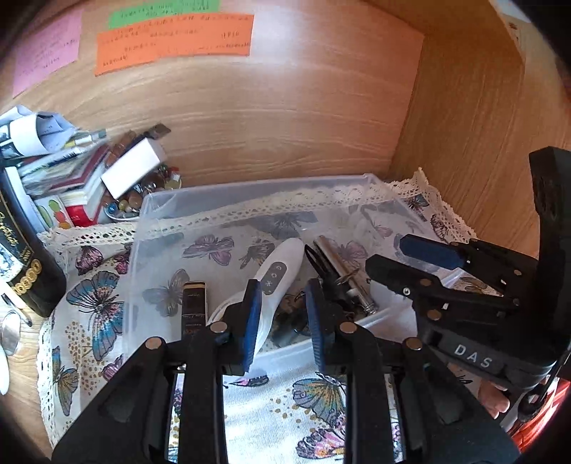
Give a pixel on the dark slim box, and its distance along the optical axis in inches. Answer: x=195, y=303, 6.6 inches
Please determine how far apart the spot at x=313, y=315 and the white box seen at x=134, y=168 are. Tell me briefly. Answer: Looks like 8.9 inches.
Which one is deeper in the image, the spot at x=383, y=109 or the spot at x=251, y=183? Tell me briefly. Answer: The spot at x=383, y=109, by depth.
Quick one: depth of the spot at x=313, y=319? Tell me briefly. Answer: I'd say 3.4 inches.
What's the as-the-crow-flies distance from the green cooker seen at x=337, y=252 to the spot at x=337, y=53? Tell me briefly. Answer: I'd need a view that shows the green cooker, and this one doesn't.
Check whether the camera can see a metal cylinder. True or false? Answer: True
